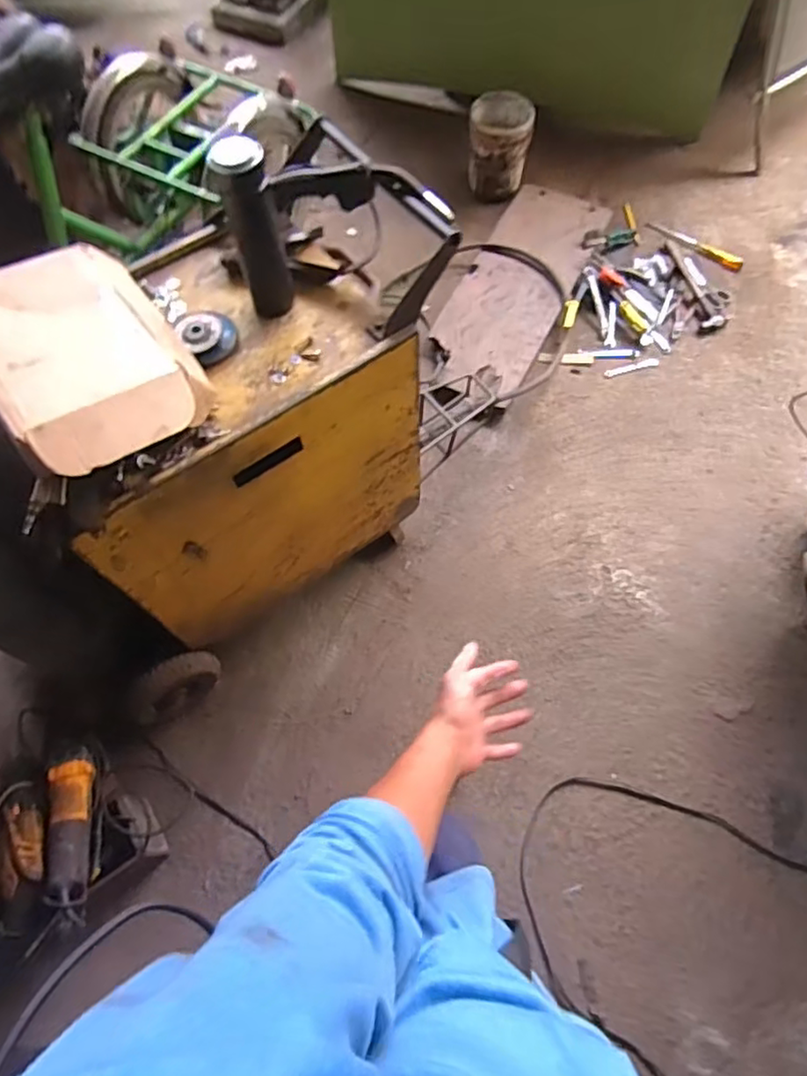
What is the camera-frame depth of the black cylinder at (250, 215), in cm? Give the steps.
Edges: (226, 136), (286, 314)
True size parallel to the image plane ~ 25.7 cm
Size in pixels = sqrt((286 - 226)**2 + (314 - 136)**2) = 188 px
Focal length ~ 630 px
Distance = focal length * true size / size in pixels = 630 * 25.7 / 188 = 86.1 cm
